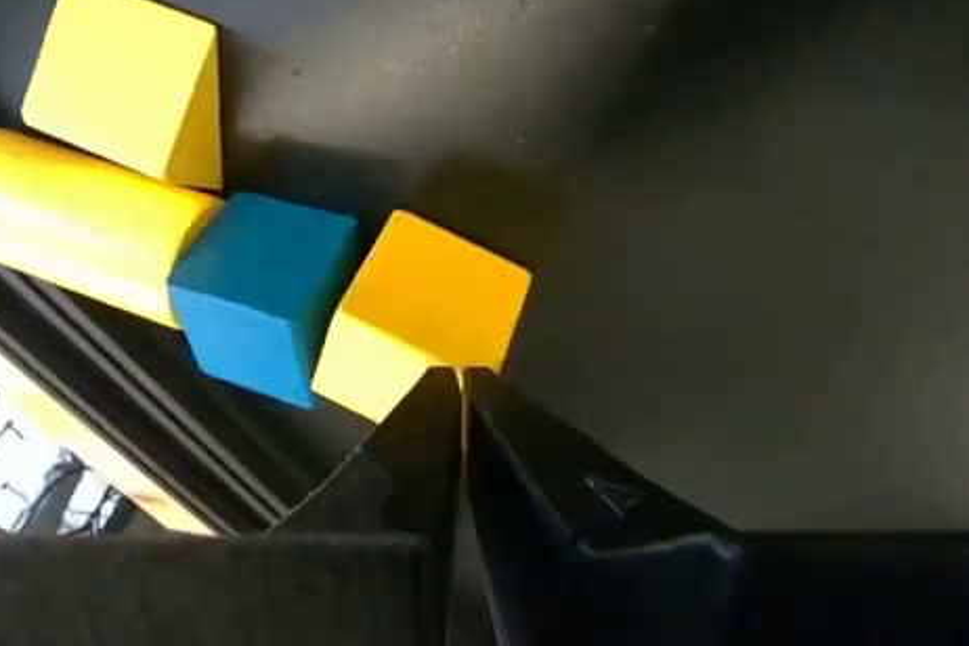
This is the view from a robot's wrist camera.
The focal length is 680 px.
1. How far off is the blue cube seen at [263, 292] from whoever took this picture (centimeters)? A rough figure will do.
~12 centimeters.
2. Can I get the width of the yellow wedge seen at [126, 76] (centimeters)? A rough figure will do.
~3 centimeters.
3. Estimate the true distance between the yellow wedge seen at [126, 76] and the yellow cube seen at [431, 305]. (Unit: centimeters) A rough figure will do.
~7 centimeters.
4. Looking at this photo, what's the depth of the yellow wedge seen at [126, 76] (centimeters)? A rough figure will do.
~12 centimeters.
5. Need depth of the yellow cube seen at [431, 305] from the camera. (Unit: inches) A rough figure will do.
~5 inches.
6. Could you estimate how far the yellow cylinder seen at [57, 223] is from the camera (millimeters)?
~133 millimeters.
